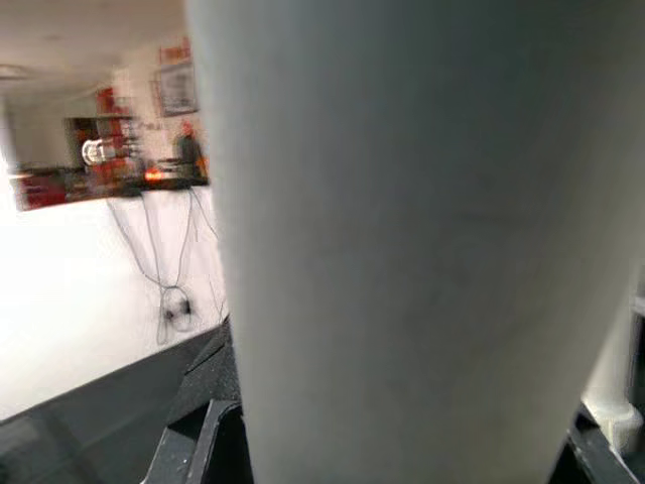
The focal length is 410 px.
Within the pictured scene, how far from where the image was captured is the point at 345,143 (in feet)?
0.136

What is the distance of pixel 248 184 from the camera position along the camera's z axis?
4.8 centimetres

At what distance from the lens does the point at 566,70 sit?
38mm

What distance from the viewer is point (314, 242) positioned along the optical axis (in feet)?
0.151

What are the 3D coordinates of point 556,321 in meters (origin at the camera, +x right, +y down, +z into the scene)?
(0.028, 0.010, 0.049)

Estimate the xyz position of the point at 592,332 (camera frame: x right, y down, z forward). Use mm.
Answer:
(35, 13, 53)

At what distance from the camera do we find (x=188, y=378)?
7.2cm

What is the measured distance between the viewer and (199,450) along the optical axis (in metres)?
0.061

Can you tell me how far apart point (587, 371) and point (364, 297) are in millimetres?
36

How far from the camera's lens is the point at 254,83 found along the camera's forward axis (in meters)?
0.043

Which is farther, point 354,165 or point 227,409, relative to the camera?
point 227,409

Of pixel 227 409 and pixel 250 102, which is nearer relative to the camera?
pixel 250 102

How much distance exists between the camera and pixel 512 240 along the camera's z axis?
0.043 meters

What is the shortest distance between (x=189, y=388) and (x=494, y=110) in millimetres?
63

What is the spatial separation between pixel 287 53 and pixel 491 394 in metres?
0.047

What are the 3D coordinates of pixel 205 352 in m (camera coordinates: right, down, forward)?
(-0.022, 0.022, 0.078)

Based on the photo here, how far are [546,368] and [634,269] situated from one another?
0.017 metres

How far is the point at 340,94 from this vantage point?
0.132 feet

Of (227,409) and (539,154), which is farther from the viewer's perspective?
(227,409)

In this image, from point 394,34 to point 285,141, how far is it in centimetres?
1.5

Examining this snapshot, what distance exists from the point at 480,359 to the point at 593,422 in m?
0.034
